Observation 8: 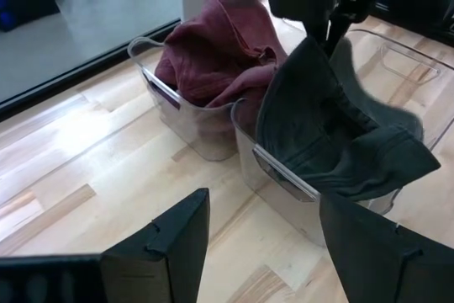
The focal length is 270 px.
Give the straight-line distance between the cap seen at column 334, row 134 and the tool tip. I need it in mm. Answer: 236 millimeters.
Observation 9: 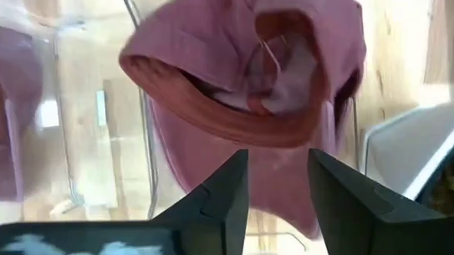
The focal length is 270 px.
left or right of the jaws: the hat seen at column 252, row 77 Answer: Left.
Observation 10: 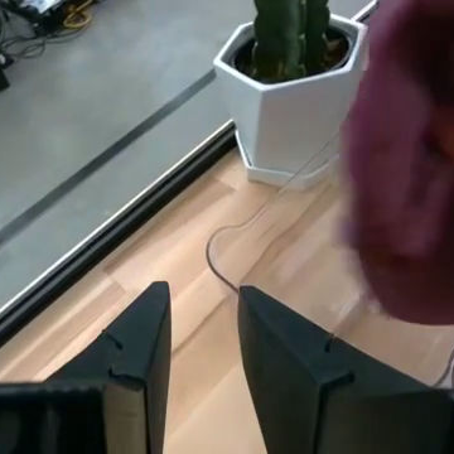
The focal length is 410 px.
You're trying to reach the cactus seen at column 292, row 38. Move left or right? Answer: Right.
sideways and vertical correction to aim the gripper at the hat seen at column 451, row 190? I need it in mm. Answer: Right 117 millimeters / up 10 millimeters.
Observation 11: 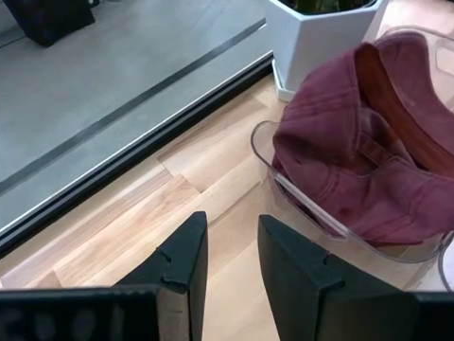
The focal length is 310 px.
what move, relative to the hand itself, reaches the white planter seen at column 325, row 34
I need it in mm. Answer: Right 117 millimeters / up 84 millimeters / forward 268 millimeters.
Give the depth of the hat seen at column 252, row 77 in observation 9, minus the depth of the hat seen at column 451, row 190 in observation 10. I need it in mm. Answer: 59 millimeters.
